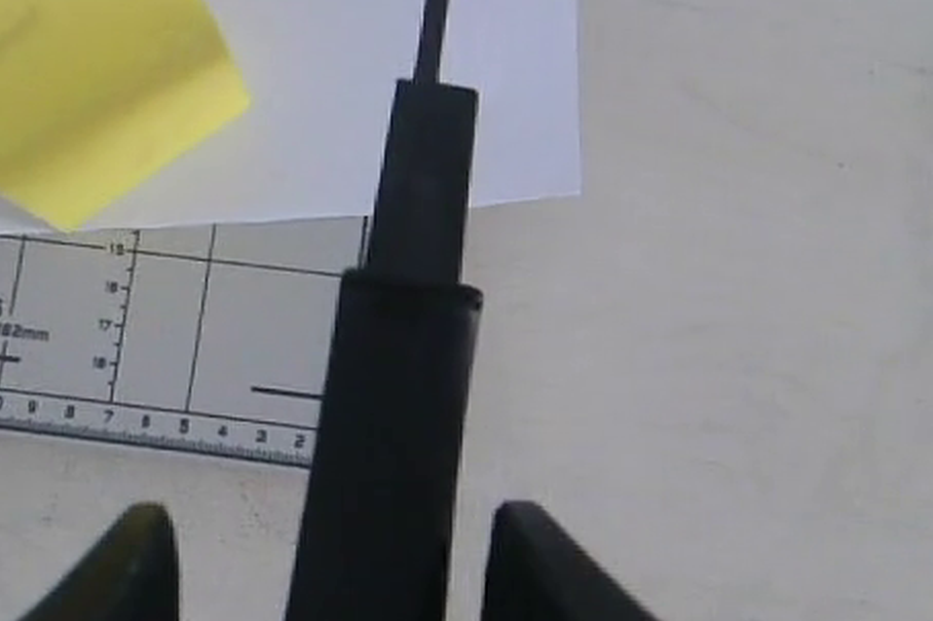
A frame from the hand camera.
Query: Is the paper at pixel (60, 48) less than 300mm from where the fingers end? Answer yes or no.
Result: yes
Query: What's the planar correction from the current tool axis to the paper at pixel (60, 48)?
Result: left: 56mm and up: 48mm
